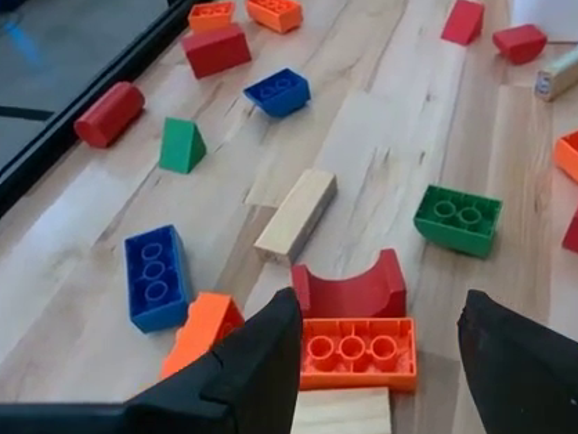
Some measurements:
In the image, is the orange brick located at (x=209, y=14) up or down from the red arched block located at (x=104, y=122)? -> Up.
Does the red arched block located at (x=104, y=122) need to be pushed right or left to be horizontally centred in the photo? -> Right.
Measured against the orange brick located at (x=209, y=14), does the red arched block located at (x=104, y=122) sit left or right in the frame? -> Left.
